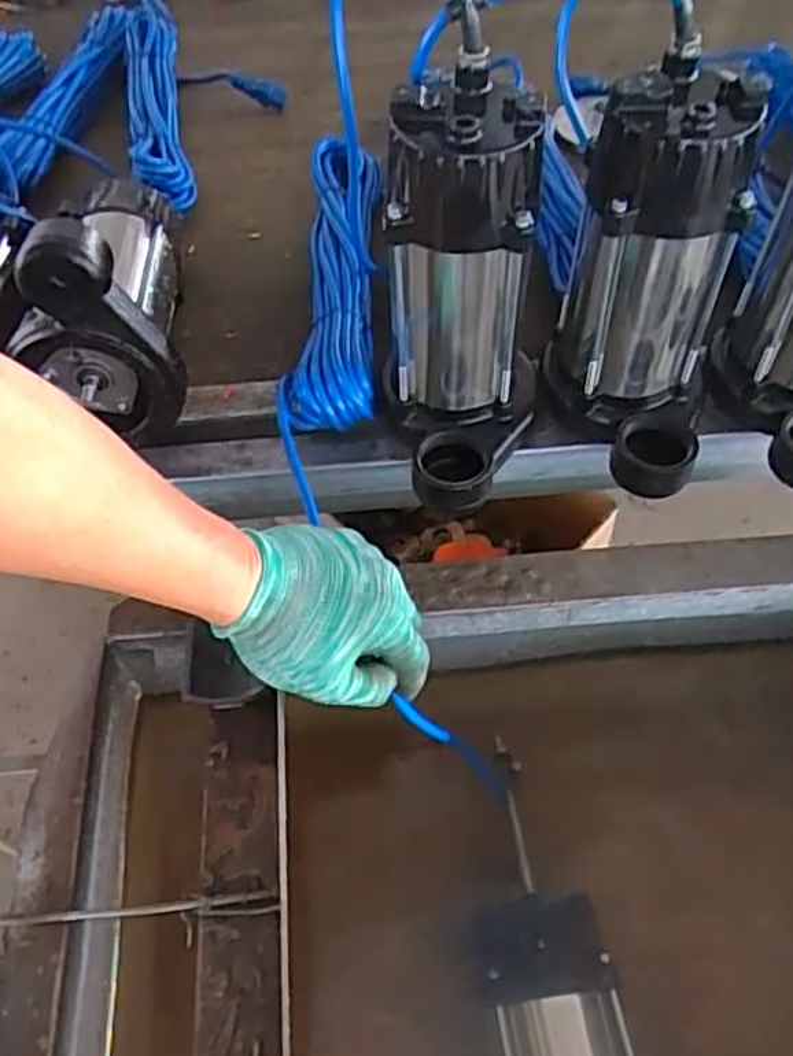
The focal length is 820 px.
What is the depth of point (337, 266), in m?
0.66
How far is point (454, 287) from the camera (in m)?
0.48
